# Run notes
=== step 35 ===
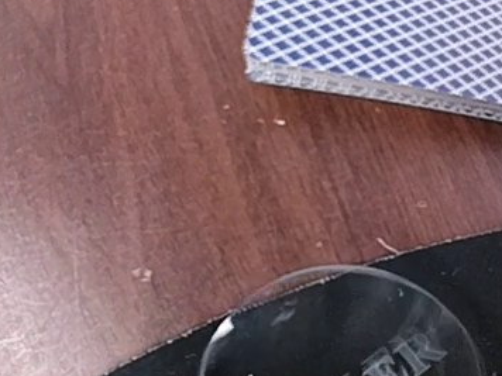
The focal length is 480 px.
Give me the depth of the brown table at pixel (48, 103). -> Approximately 11.7 cm
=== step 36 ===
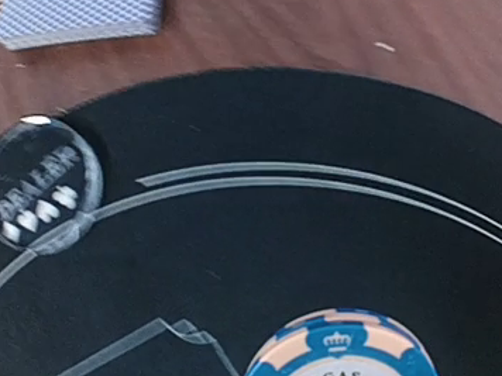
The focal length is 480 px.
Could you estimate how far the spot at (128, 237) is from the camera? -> Approximately 20.3 cm
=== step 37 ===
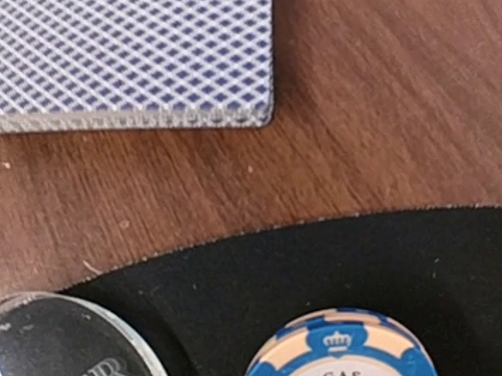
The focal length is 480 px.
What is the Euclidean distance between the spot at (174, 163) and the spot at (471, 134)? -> Approximately 8.0 cm
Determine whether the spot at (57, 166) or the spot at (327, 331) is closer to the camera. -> The spot at (327, 331)
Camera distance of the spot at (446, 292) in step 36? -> Approximately 18.9 cm
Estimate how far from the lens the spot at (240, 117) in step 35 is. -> Approximately 11.7 cm
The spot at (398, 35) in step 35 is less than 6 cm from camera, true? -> No
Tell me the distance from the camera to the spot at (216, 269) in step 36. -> Approximately 19.8 cm
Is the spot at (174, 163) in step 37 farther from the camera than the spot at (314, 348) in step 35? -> Yes
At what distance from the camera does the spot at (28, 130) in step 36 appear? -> Approximately 20.9 cm
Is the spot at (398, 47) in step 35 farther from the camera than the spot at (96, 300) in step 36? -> No
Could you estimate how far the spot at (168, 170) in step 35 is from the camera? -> Approximately 11.4 cm
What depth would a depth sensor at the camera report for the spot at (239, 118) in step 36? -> Approximately 21.1 cm
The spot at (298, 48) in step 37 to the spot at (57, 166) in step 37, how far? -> Approximately 7.4 cm
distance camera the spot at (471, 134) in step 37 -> Approximately 12.0 cm
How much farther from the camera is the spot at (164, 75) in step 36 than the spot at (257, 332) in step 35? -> 11.7 cm
